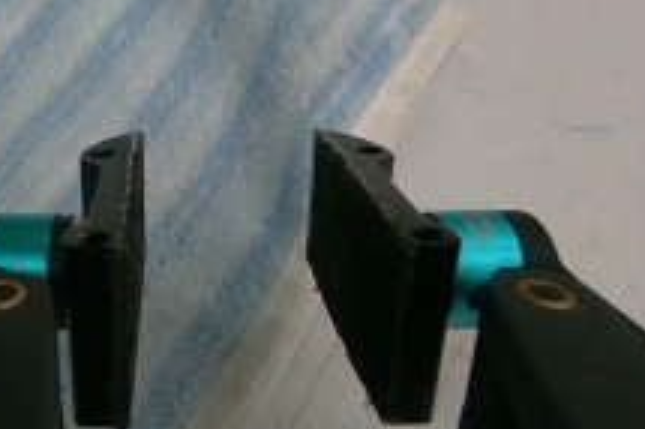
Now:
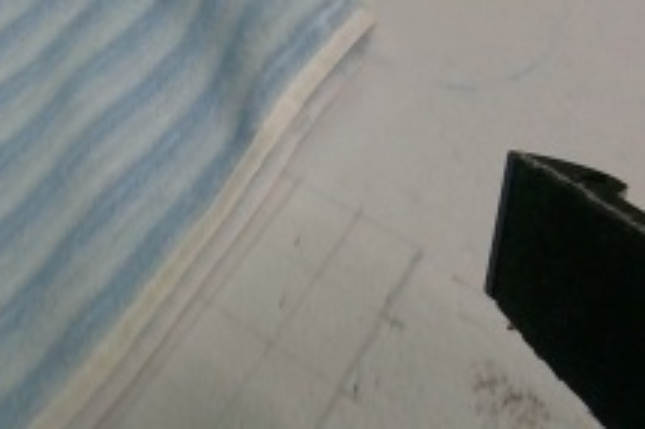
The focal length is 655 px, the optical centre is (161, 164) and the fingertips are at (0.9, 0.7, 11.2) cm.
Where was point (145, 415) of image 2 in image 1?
out of view
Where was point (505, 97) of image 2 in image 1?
out of view
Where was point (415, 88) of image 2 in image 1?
[524, 128]
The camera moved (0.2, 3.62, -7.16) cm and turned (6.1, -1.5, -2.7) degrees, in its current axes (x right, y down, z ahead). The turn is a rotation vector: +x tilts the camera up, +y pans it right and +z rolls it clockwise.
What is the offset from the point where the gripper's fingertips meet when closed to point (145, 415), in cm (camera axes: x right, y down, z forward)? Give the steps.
Same point in image 1: out of view, so can't triangulate
Estimated depth ≈ 15.9 cm
Right of the camera = (x - centre x) * depth / focal length = (145 - 161) * 15.9 / 655 = -0.4 cm
Down from the camera = (y - centre y) * depth / focal length = (415 - 164) * 15.9 / 655 = 6.1 cm
Offset = (right, down, depth) - fingertips = (-0.4, 6.1, 15.9) - (0.9, 0.7, 11.2) = (-1.3, 5.4, 4.7) cm
Is that point where the fingertips would close? no
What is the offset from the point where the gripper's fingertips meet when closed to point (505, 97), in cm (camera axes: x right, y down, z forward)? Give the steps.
Same point in image 1: out of view, so can't triangulate
Estimated depth ≈ 21.3 cm
Right of the camera = (x - centre x) * depth / focal length = (505 - 161) * 21.3 / 655 = 11.2 cm
Down from the camera = (y - centre y) * depth / focal length = (97 - 164) * 21.3 / 655 = -2.2 cm
Offset = (right, down, depth) - fingertips = (11.2, -2.2, 21.3) - (0.9, 0.7, 11.2) = (10.3, -2.9, 10.1) cm
Is that point where the fingertips would close? no
